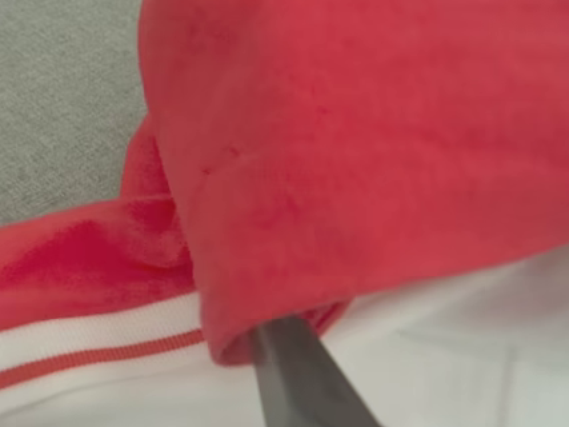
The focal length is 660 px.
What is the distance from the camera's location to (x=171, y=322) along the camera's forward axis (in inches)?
5.29

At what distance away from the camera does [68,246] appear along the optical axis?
5.33 inches

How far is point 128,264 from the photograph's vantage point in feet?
0.46

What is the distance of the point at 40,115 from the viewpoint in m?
0.17

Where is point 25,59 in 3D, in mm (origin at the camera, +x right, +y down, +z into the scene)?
(-75, -46, 184)

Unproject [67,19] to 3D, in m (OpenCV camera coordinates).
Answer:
(-0.068, -0.061, 0.202)

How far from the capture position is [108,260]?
0.14 meters

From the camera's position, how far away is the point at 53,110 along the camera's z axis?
171 millimetres

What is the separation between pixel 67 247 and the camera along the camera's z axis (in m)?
0.14

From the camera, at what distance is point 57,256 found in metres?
0.13

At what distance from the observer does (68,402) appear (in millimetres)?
124
